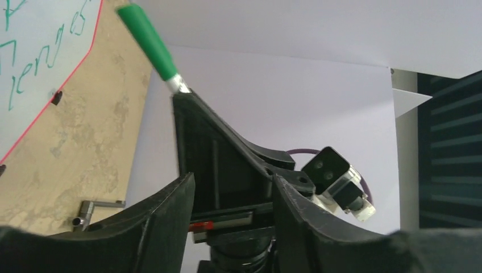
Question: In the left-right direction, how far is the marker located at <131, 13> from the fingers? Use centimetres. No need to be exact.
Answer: Left 5 centimetres

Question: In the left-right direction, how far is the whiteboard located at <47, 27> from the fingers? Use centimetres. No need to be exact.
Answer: Left 22 centimetres

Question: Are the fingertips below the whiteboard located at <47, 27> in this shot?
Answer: Yes

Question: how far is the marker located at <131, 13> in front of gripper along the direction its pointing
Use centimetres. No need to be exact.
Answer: 4 centimetres

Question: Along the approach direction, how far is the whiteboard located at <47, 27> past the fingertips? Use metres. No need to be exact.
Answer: 0.21 metres

